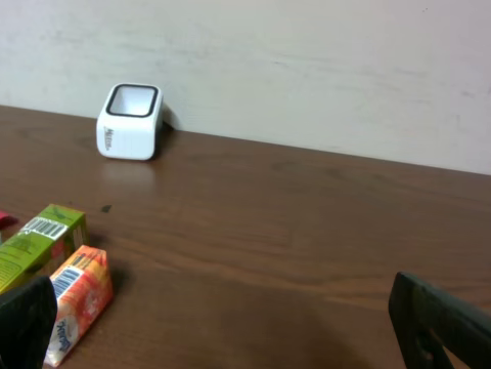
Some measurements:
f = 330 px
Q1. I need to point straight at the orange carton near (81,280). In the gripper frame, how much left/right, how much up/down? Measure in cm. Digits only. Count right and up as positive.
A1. [-10.0, -9.2]

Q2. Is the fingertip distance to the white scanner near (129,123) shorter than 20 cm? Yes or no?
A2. No.

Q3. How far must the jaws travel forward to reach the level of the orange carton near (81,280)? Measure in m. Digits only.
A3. 0.116

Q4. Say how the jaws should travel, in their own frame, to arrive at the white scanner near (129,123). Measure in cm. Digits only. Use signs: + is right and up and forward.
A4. [-13.2, -5.1, 40.5]

